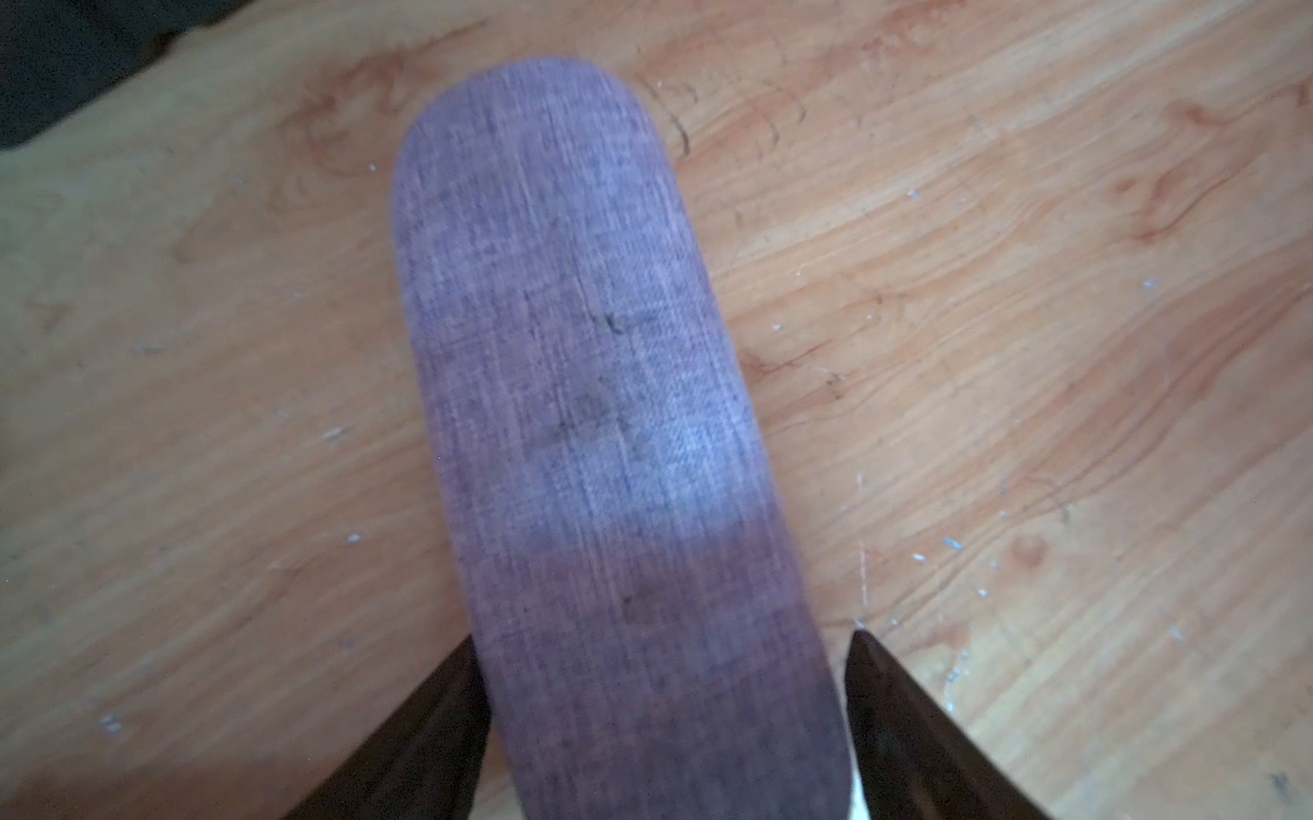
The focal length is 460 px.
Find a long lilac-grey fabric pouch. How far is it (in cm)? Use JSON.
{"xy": [658, 678], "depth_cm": 7.7}
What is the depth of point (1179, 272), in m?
0.135
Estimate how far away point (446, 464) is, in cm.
8.3
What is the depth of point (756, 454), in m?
0.089
